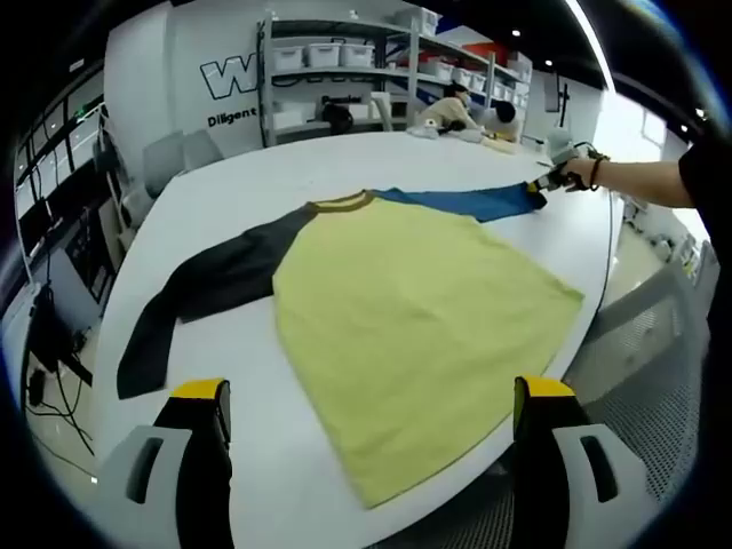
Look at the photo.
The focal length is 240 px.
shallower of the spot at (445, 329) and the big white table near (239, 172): the spot at (445, 329)
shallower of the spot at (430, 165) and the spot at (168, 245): the spot at (168, 245)
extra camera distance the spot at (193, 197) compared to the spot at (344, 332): 29.1 centimeters
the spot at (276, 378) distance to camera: 19.3 centimeters
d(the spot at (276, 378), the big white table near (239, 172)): 70.3 centimeters
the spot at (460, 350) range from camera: 21.7 centimeters
